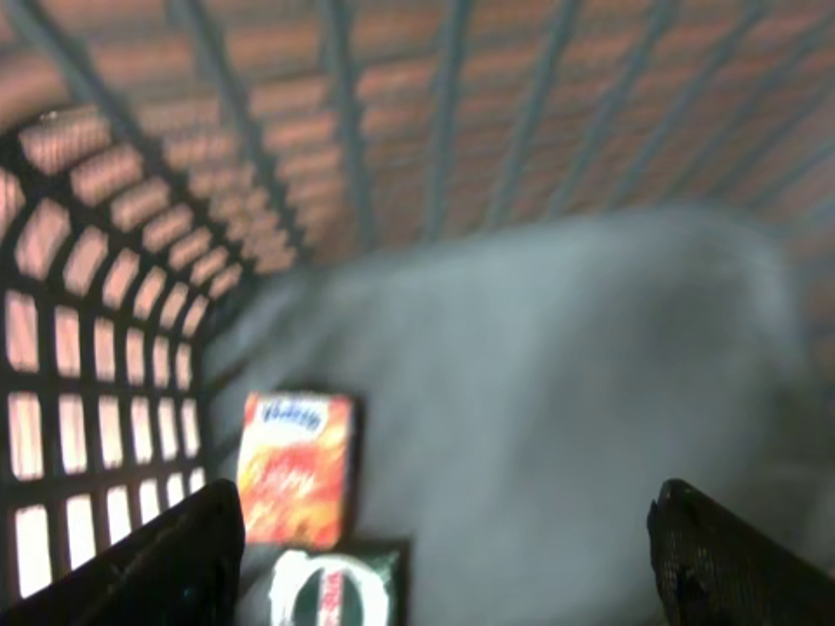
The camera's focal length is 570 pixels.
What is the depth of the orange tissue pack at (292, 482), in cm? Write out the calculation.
True size ~ 7.7 cm
Edge pixels: (288, 545), (299, 393)
Apparent size = sqrt((299 - 288)**2 + (545 - 393)**2) = 152 px
Distance from the camera = focal length * true size / apparent size = 570 * 7.7 / 152 = 28.9 cm
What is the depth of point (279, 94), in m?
0.185
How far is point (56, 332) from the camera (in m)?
0.199
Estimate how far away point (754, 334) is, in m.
0.354
